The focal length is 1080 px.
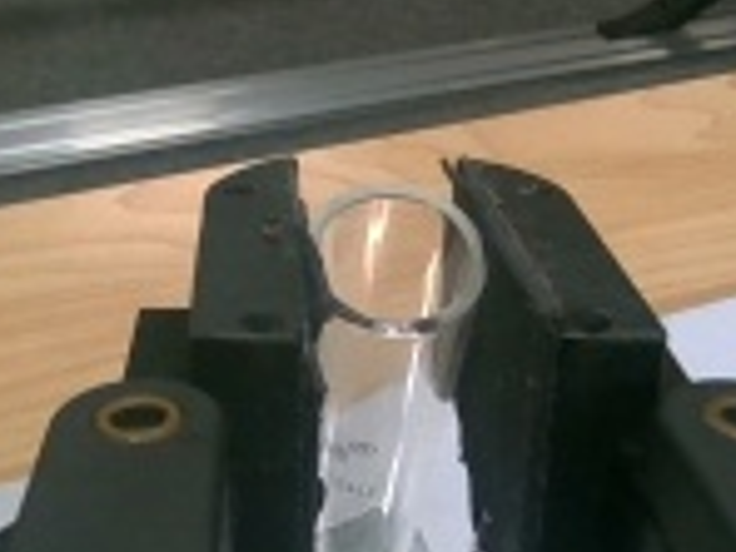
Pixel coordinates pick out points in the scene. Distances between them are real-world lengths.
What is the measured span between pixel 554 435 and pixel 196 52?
4.373ft

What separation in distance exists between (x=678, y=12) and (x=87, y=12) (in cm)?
79.7

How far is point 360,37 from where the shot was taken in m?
1.426

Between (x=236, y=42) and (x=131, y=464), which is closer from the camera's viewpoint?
(x=131, y=464)

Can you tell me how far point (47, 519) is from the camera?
0.062m

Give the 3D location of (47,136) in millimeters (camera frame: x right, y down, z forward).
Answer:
(-366, -158, 1195)

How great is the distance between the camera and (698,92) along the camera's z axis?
0.412m

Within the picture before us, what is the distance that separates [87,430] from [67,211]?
0.270 metres

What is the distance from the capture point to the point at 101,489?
0.213 feet

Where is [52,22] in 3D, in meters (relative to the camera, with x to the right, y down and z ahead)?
(-0.409, -0.327, 1.350)

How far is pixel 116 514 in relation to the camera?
63 millimetres

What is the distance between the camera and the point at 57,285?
0.310 metres

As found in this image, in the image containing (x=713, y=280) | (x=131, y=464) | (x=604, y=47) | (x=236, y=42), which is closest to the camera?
(x=131, y=464)

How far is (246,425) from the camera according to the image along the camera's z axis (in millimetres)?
79

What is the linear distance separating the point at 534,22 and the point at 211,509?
1.502 metres

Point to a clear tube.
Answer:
(385, 390)

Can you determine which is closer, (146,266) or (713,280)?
(146,266)

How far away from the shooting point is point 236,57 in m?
1.361
